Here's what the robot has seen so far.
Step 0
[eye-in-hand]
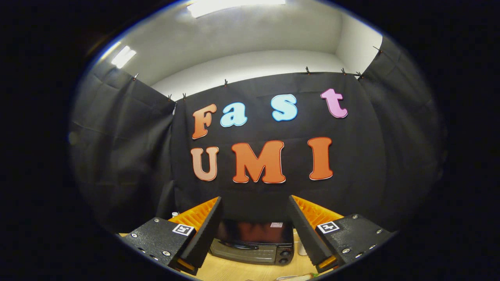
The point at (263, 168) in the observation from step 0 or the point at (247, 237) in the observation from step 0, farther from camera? point at (263, 168) in the observation from step 0
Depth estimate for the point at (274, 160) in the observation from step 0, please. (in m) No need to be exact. 0.75
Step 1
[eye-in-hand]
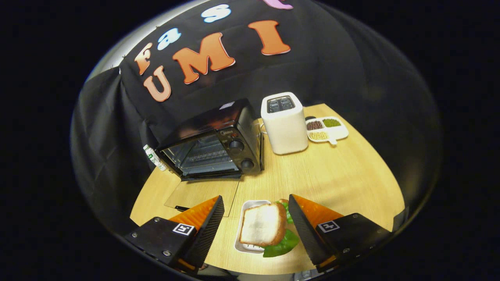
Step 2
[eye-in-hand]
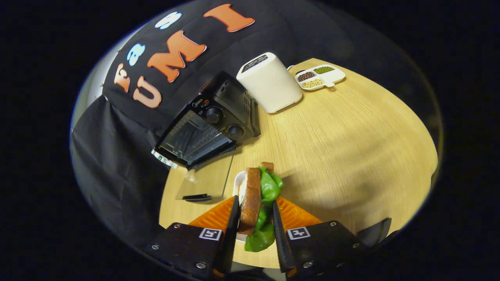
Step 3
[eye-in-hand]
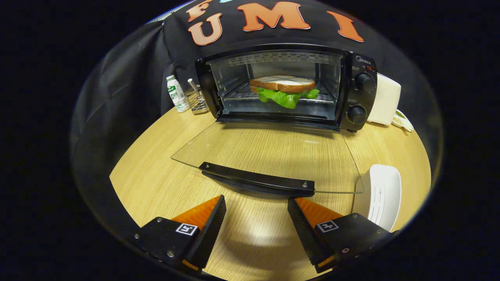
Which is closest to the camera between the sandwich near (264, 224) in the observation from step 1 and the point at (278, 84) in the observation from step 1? sandwich near (264, 224) in the observation from step 1
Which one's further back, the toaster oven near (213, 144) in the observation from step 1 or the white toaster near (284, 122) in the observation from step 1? toaster oven
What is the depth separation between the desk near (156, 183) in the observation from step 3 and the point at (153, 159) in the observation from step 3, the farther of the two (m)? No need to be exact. 0.07
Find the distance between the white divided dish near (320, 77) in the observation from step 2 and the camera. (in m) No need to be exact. 0.28
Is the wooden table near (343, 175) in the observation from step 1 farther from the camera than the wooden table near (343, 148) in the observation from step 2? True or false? true
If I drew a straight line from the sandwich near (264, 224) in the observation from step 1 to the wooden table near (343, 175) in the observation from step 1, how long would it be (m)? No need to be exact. 0.23
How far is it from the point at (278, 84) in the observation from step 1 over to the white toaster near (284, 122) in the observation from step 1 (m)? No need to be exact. 0.40
